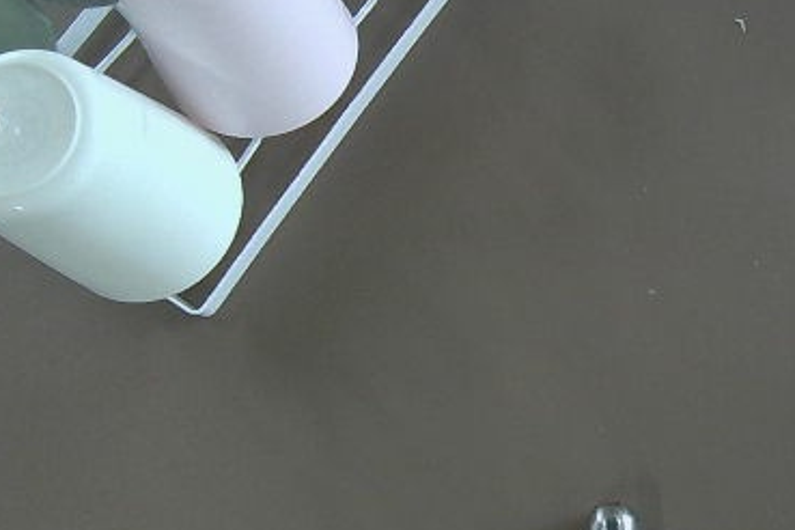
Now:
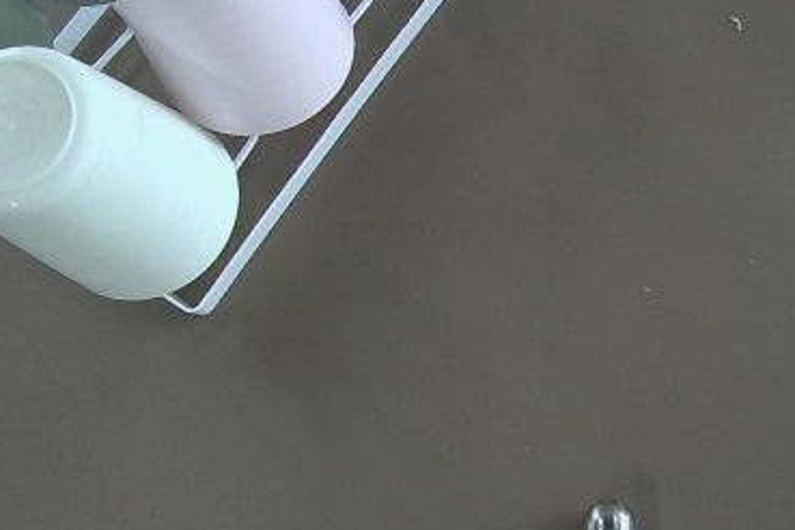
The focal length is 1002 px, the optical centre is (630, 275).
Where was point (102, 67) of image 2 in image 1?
[105, 70]
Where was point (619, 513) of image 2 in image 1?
[622, 515]
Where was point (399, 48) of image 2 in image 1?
[402, 50]
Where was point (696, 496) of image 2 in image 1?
[700, 498]
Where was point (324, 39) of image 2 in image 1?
[327, 41]
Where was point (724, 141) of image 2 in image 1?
[728, 142]
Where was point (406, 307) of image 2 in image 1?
[409, 308]
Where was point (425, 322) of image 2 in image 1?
[428, 323]
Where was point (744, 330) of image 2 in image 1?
[748, 332]
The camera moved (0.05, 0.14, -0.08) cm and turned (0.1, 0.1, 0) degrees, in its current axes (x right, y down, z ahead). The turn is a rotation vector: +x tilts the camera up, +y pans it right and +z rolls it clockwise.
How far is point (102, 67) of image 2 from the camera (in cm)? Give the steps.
Match in image 1: (105, 70)
Lens distortion: small
With the camera's turn undone = (105, 70) rotated by (-0.1, -0.1, 0) degrees = (103, 72)
Shift in y = 72 - 67 = 5 px, too small to triangulate
Depth ≈ 47.1 cm
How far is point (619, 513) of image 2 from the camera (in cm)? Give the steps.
Match in image 1: (622, 515)
Lens distortion: small
With the camera's turn undone = (622, 515) rotated by (-0.1, -0.1, 0) degrees = (620, 517)
Shift in y = 517 - 513 = 4 px, too small to triangulate
Depth ≈ 44.2 cm
